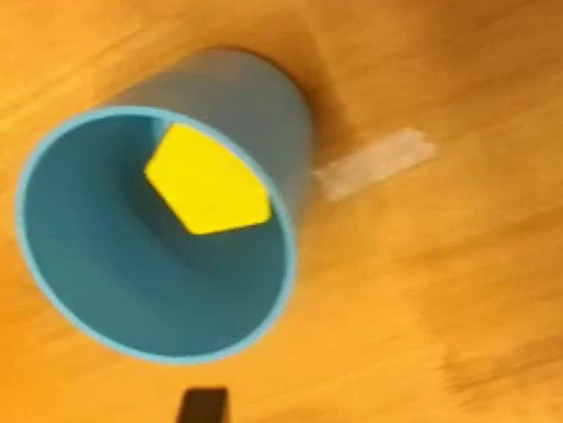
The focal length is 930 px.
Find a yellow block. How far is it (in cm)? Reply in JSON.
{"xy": [206, 185], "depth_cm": 28.9}
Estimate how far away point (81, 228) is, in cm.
28.3
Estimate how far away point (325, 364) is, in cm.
35.9
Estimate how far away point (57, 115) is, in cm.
31.9
